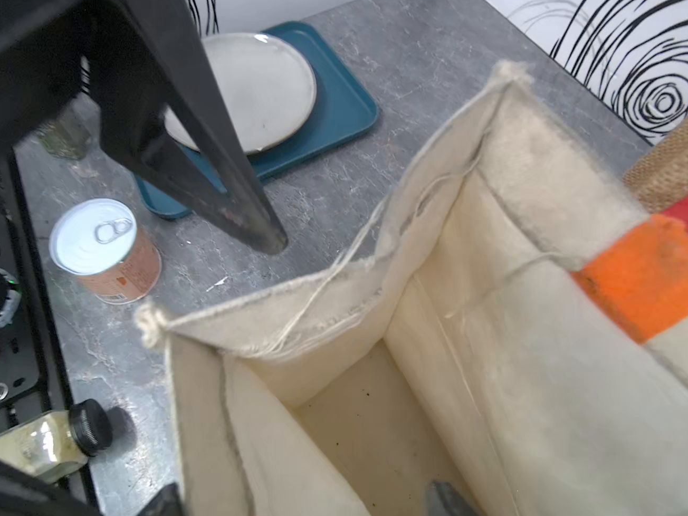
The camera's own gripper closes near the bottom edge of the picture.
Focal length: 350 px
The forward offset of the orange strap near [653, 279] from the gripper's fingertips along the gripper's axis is 46 millimetres.
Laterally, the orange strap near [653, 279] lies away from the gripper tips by 114 millimetres right.
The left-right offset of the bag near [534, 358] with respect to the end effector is 97 millimetres right.
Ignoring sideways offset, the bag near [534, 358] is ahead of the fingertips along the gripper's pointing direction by 65 millimetres.
